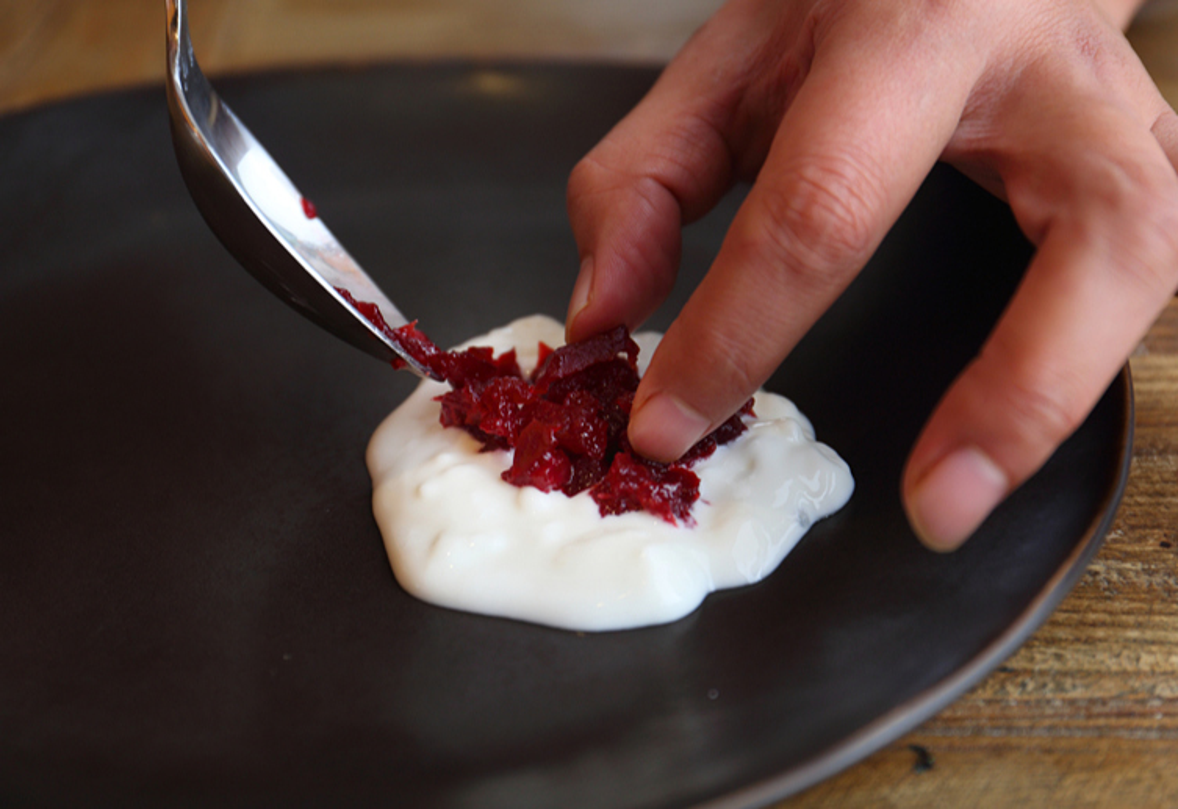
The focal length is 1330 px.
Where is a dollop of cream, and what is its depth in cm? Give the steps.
Location: (570, 537)
Endpoints: (377, 514), (837, 509)
Size in pixels = √((837 − 377)² + (514 − 509)²) = 460 px
Actual size ≈ 6.8 cm
Depth = focal length × actual size / size in pixels = 1330 × 6.8 / 460 = 19.7 cm
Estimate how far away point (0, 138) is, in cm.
27.9
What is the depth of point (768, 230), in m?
0.17
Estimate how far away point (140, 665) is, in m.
0.18
